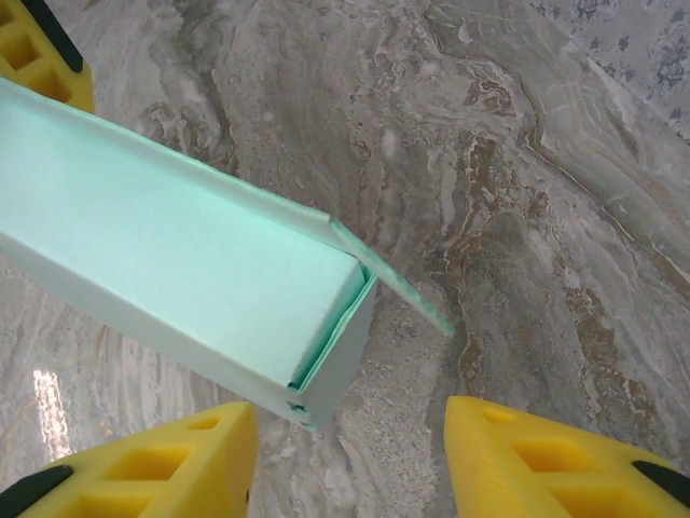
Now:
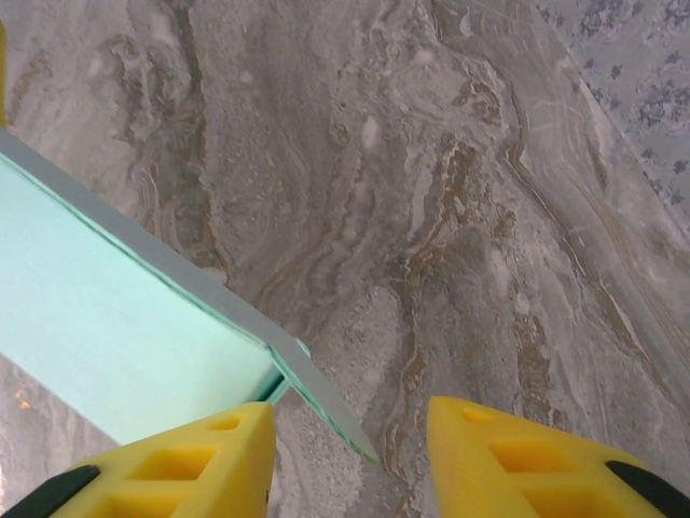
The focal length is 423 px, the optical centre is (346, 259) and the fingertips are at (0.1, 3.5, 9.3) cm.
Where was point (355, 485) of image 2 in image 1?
[429, 479]
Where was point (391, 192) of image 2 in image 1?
[419, 193]
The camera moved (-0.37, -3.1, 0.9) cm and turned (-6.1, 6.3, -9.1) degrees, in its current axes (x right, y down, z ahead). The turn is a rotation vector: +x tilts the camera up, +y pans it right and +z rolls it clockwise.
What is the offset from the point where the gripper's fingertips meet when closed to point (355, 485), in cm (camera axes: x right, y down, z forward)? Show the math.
In image 1: (429, 479)
Lens distortion: small
Without the rotation = (429, 479) rotated by (6.1, -6.3, 9.1) degrees = (349, 429)
Parallax in y = 429 - 485 = -56 px
Pixels from centre = 429 - 259 = 170 px
Depth = (focal length × move down - pixels from centre × move ahead) / parallax = (423 × (-3.1) - 170 × 0.9) / (-56) = (-1311.3 - 153) / (-56) = -1464.3 / (-56) = 26.1 cm
Right of the camera ≈ 0.5 cm
Down from the camera ≈ 14.1 cm
From the fingertips = (right, down, depth) - fingertips = (0.5, 14.1, 26.1) - (0.1, 3.5, 9.3) = (0.4, 10.6, 16.8) cm
Would the fingertips close on that exact spot? no
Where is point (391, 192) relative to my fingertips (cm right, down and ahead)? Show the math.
In image 1: (419, 193)
Lens distortion: small
Without the rotation = (419, 193) rotated by (6.1, -6.3, 9.1) degrees = (386, 156)
Parallax in y = 156 - 192 = -36 px
Pixels from centre = 156 - 259 = -103 px
Depth = (focal length × move down - pixels from centre × move ahead) / parallax = (423 × (-3.1) - (-103) × 0.9) / (-36) = (-1311.3 - (-92.7)) / (-36) = -1218.6 / (-36) = 33.8 cm
Right of the camera = (x - centre x) × depth / focal length = (391 - 346) × 33.8 / 423 = 3.6 cm
Down from the camera = (y - centre y) × depth / focal length = (192 - 259) × 33.8 / 423 = -5.4 cm
From the fingertips = (right, down, depth) - fingertips = (3.6, -5.4, 33.8) - (0.1, 3.5, 9.3) = (3.5, -8.9, 24.5) cm
Would the fingertips close on that exact spot? no
